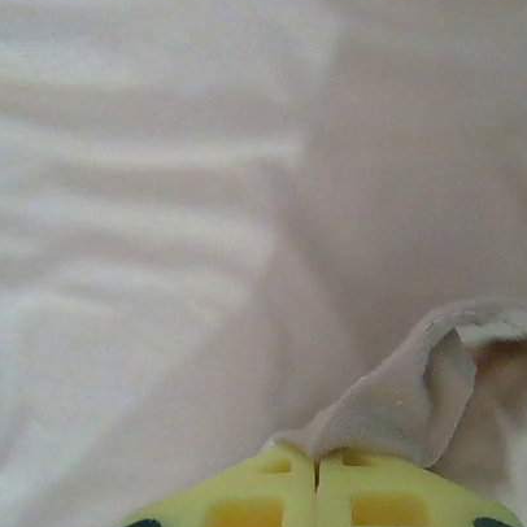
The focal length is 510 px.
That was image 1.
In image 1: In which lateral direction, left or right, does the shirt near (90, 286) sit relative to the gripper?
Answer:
Left
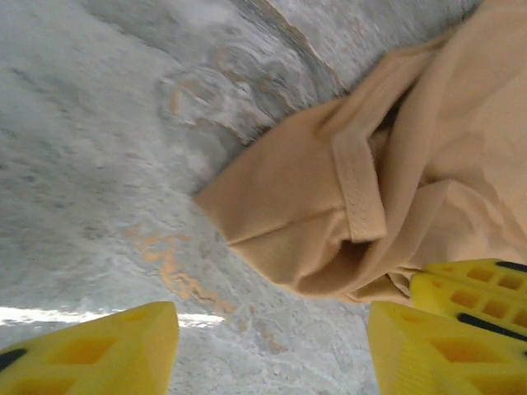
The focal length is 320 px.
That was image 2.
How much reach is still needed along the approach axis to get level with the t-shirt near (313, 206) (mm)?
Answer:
54 mm
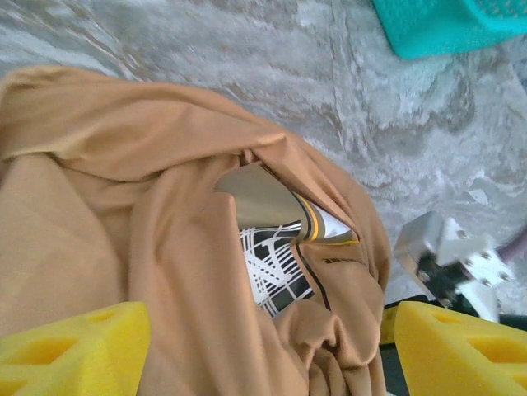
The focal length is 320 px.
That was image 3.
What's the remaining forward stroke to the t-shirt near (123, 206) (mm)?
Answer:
118 mm
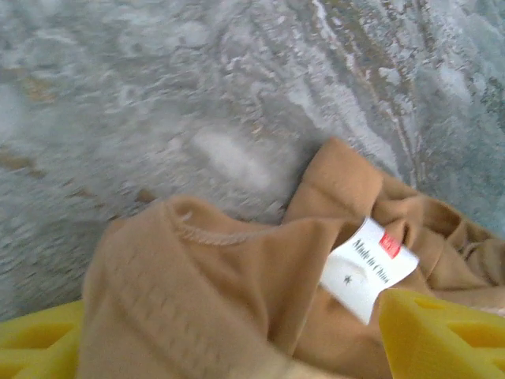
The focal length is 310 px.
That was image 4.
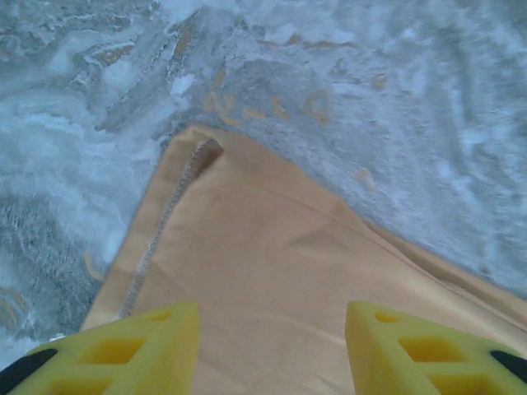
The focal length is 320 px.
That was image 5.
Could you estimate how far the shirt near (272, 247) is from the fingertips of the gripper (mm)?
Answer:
63 mm
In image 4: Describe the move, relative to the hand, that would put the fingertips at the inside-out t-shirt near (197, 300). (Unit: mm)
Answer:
14 mm to the left, 20 mm up, 17 mm back
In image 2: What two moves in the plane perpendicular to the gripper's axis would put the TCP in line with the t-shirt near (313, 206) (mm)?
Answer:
18 mm to the right, 9 mm up
